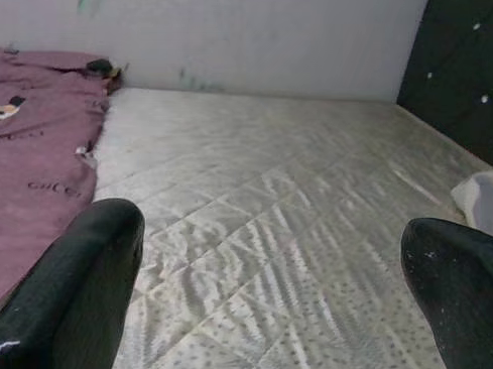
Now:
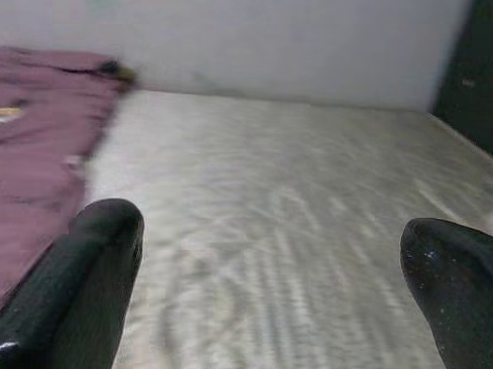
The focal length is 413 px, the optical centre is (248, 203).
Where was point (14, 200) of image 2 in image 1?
[31, 185]
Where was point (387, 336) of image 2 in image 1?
[376, 285]
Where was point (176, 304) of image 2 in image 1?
[193, 268]
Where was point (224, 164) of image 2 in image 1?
[217, 152]
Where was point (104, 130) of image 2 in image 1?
[101, 124]
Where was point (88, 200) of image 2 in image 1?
[98, 186]
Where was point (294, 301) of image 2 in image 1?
[295, 262]
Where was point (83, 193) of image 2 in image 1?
[94, 178]
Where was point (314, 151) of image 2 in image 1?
[296, 139]
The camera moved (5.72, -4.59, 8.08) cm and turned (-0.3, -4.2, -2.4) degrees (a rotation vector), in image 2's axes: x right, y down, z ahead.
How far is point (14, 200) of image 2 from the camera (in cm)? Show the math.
Same point in image 1: (31, 185)
Lens distortion: small
Corrected for the turn = (31, 185) rotated by (0.3, 4.2, 2.4) degrees = (69, 175)
Shift in x = 69 - 14 = 55 px
Pixels from centre = 69 - 248 = -179 px
Depth = (focal length × move right - pixels from centre × move ahead) / shift = (413 × 5.72 - (-179) × 8.08) / 55 = (2362.36 - (-1446.32)) / 55 = 3808.68 / 55 = 69.2 cm
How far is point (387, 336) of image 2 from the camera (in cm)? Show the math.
Same point in image 1: (376, 285)
Lens distortion: small
Corrected for the turn = (376, 285) rotated by (0.3, 4.2, 2.4) degrees = (406, 291)
Shift in y = 291 - 336 = -45 px
Pixels from centre = 291 - 203 = 88 px
Depth = (focal length × move down - pixels from centre × move ahead) / shift = (413 × (-4.59) - 88 × 8.08) / (-45) = (-1895.67 - 711.04) / (-45) = -2606.71 / (-45) = 57.9 cm
